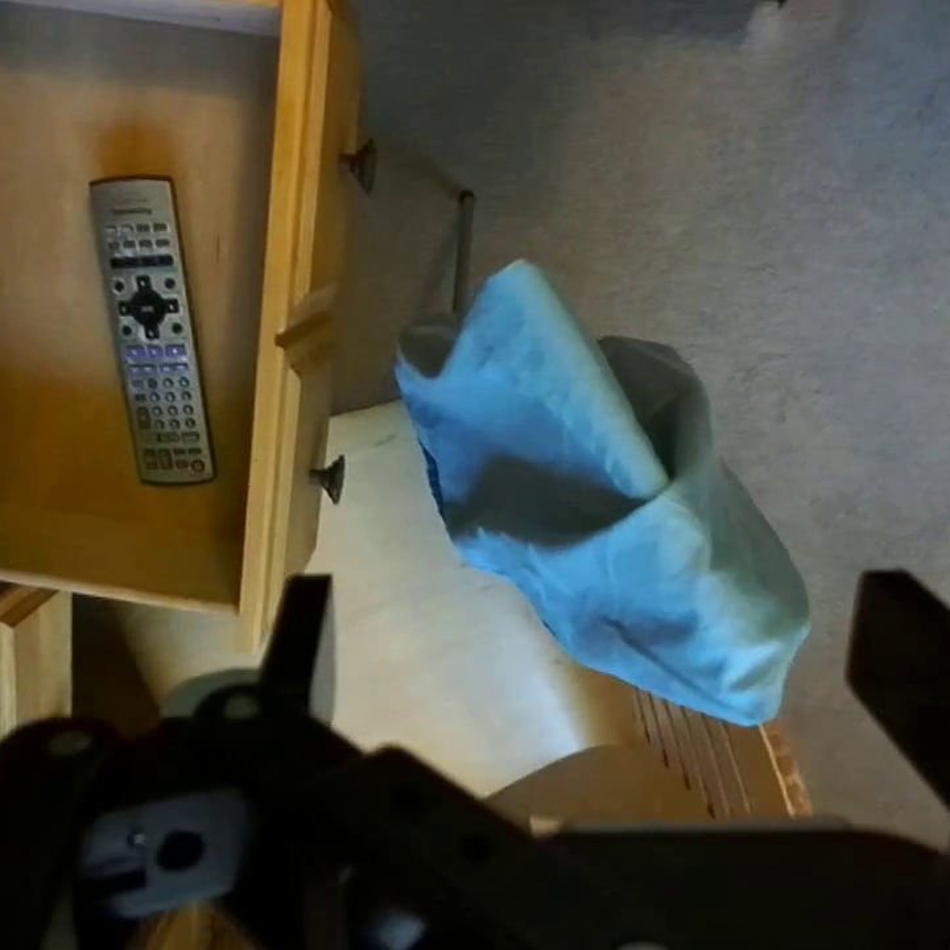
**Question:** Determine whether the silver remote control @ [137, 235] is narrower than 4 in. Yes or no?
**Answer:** Yes.

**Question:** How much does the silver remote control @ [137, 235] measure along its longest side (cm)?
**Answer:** 20.0 cm end to end.

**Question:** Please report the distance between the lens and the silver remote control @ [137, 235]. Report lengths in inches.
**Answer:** Around 23.6 in.

